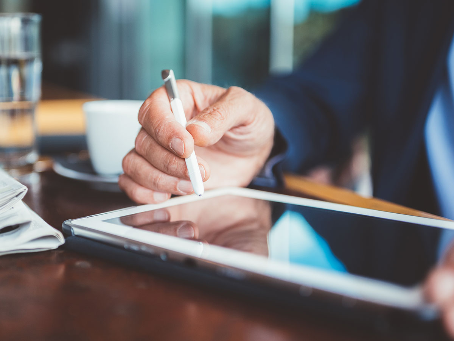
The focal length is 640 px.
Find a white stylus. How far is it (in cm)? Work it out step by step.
Position in the image: (182, 122)
Edge pixels: (166, 70), (200, 195)
Size in the image = √((200 − 166)² + (195 − 70)²) = 130 px
Real size ≈ 9.5 cm
Distance from the camera = focal length × real size / size in the image = 640 × 9.5 / 130 = 46.8 cm
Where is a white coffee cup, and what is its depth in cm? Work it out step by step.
Position in the image: (110, 132)
Edge pixels: (104, 175), (115, 100)
Size in the image = √((115 − 104)² + (175 − 100)²) = 76 px
Real size ≈ 6.5 cm
Distance from the camera = focal length × real size / size in the image = 640 × 6.5 / 76 = 54.7 cm
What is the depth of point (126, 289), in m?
0.350
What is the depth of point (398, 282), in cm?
32.2
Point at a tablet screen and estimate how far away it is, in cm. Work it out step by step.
Position in the image: (302, 236)
Edge pixels: (108, 219), (435, 255)
Size in the image = √((435 − 108)² + (255 − 219)²) = 329 px
Real size ≈ 20.0 cm
Distance from the camera = focal length × real size / size in the image = 640 × 20.0 / 329 = 38.9 cm
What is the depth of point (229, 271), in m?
0.338
